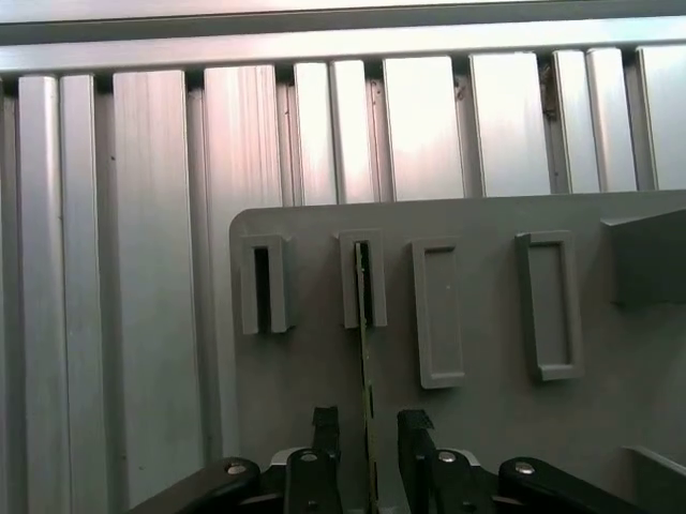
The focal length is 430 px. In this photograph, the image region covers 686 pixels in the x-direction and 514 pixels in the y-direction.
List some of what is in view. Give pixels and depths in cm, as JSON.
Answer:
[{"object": "thin green ram stick", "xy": [364, 364], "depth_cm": 16.1}, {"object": "grey tray", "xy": [493, 428], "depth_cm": 17.2}]

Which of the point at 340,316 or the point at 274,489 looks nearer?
the point at 274,489

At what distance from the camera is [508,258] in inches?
6.85

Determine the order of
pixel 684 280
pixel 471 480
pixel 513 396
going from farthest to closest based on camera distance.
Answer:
1. pixel 513 396
2. pixel 684 280
3. pixel 471 480

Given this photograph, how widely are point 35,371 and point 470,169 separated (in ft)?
0.668

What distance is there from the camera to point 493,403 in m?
0.172

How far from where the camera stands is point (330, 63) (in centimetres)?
18.9

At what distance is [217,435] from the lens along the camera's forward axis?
17.5 cm

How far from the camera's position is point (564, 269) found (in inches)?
6.54

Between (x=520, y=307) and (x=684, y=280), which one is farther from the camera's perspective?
(x=520, y=307)

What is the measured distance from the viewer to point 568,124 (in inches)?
7.50

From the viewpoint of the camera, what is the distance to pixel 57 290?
177 mm

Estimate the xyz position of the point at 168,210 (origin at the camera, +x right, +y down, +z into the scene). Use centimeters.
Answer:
(-7.4, -2.3, 18.1)

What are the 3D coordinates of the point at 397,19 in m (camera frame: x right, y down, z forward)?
(0.025, -0.111, 0.191)

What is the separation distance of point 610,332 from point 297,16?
19.2 cm

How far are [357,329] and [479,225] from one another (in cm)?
6.6

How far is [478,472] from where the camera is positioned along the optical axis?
108 mm

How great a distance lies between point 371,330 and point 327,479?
7.8 centimetres
